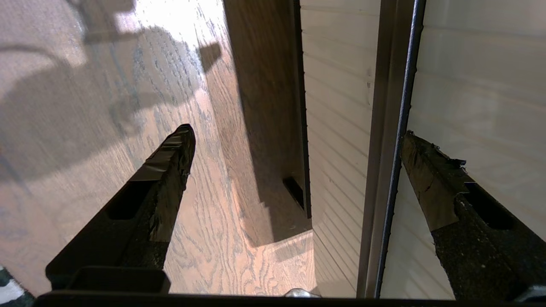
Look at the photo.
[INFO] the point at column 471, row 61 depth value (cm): 11.4
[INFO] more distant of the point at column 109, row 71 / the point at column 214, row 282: point at column 214, row 282
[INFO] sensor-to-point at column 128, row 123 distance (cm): 36.4
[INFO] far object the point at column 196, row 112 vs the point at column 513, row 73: point at column 196, row 112
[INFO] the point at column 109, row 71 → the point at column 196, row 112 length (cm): 11.5
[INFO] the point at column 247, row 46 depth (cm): 37.0
